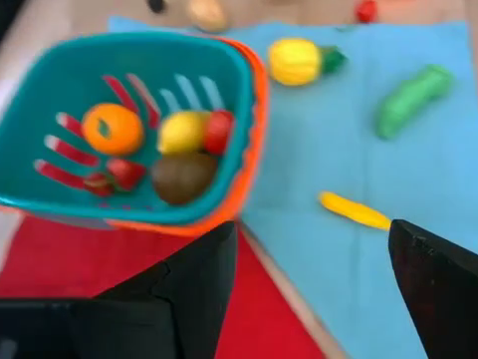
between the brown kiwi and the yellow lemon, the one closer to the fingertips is the brown kiwi.
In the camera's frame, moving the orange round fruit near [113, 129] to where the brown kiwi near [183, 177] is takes 7.9 cm to the right, 4.7 cm down and 3.4 cm back.
